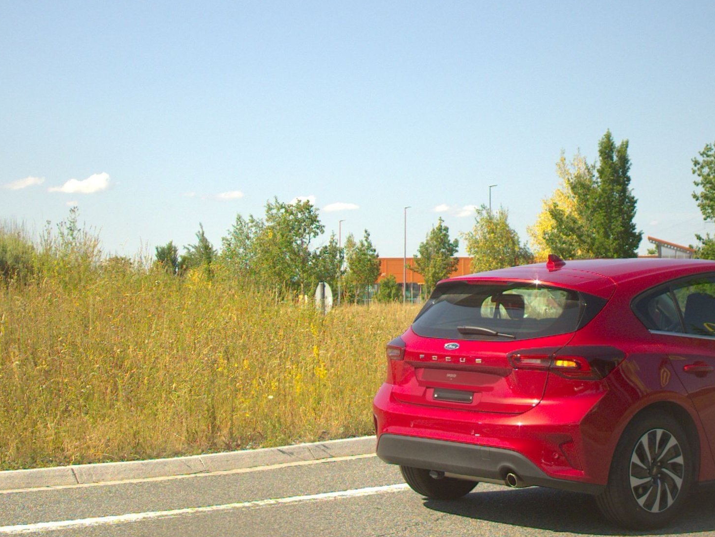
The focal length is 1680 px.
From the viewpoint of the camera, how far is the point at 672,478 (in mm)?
9009

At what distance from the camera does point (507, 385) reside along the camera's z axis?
8572 mm

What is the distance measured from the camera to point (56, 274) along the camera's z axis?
1990cm

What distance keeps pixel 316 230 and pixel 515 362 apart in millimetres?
67003

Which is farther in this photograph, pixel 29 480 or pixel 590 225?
pixel 590 225

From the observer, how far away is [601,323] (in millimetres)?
8810

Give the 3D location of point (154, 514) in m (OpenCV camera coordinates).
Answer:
(-1.18, 1.42, 9.73)

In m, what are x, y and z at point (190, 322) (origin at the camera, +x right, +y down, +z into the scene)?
(-1.71, 0.55, 17.11)

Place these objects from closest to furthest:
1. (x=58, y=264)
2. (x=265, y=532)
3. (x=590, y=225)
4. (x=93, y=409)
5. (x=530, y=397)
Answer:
1. (x=530, y=397)
2. (x=265, y=532)
3. (x=93, y=409)
4. (x=58, y=264)
5. (x=590, y=225)

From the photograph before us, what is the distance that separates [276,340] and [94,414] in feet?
13.2

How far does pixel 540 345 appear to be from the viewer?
8650 millimetres

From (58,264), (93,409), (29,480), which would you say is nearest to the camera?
(29,480)

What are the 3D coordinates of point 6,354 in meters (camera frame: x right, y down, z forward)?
(-3.22, 0.78, 15.32)

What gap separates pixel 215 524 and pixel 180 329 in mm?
8019

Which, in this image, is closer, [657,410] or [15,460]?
[657,410]

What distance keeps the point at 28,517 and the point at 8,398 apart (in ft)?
13.8

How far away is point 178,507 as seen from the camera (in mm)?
9936

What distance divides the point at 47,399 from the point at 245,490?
379 centimetres

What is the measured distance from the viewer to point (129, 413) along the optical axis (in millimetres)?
12221

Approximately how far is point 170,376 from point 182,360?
36.0 inches

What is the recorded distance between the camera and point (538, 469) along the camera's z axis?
333 inches

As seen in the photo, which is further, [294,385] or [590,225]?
[590,225]

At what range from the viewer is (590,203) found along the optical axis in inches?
2604
